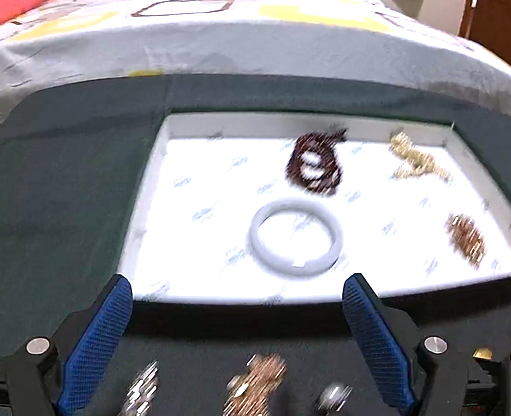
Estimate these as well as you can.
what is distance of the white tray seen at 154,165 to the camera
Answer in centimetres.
26.4 cm
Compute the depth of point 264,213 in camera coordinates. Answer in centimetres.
24.7 cm
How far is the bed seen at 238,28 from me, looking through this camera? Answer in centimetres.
47.6 cm
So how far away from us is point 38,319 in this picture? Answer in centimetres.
17.4 cm
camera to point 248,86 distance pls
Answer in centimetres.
45.7 cm
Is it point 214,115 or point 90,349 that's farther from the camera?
point 214,115
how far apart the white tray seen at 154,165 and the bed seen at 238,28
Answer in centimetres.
33.8 cm
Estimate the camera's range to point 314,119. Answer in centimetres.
31.9 cm
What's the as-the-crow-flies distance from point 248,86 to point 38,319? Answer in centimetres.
40.4 cm
